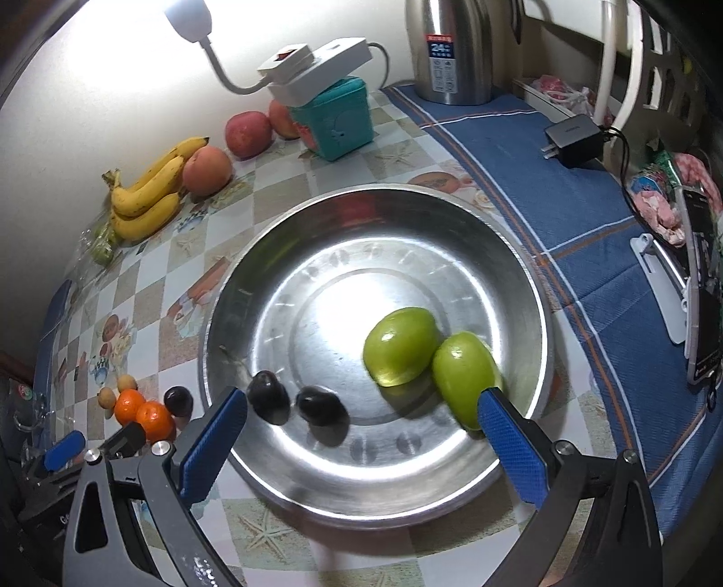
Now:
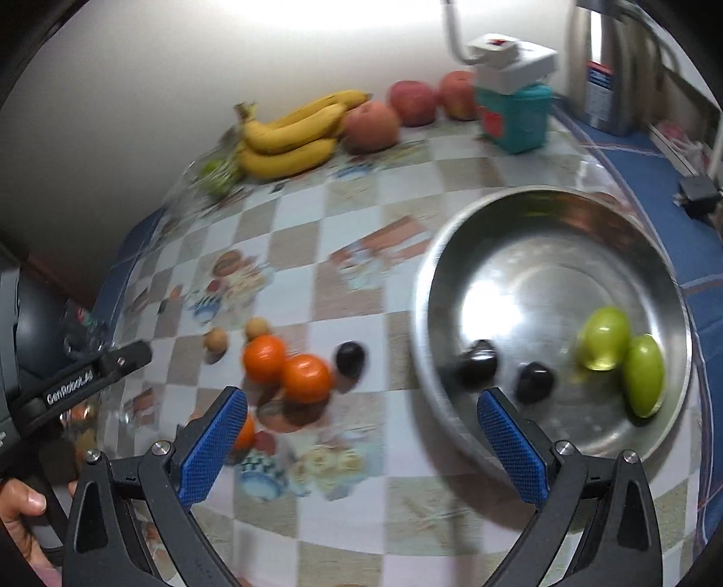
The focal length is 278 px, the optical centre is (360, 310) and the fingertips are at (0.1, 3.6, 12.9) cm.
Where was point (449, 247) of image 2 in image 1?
[229, 287]
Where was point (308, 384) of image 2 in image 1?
[149, 426]
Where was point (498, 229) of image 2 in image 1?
[289, 251]
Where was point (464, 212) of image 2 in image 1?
[248, 246]
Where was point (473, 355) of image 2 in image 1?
[253, 388]
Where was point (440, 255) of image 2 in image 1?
[218, 298]
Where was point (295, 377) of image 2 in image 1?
[141, 422]
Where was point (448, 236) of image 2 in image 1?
[229, 276]
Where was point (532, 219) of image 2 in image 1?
[326, 230]
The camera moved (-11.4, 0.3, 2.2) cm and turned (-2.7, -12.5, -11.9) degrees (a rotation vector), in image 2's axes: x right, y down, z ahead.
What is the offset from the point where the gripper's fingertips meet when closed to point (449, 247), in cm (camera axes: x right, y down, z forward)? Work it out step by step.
In image 1: (229, 287)
Lens distortion: too large to triangulate
Depth by eye ≈ 19.3 cm
Right of the camera ≈ 6.6 cm
Down from the camera ≈ -4.7 cm
Offset = (right, down, depth) - fingertips = (6.6, -4.7, 19.3) - (0.1, 3.6, 12.9) = (6.5, -8.3, 6.4) cm
Between the fingers? no
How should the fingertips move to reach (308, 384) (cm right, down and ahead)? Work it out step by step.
In image 1: (149, 426)
Lens distortion: too large to triangulate
Depth by eye ≈ 18.4 cm
Right of the camera ≈ -3.6 cm
Down from the camera ≈ 5.1 cm
Offset = (right, down, depth) - fingertips = (-3.6, 5.1, 18.4) - (0.1, 3.6, 12.9) = (-3.7, 1.5, 5.5) cm
Between the fingers? no
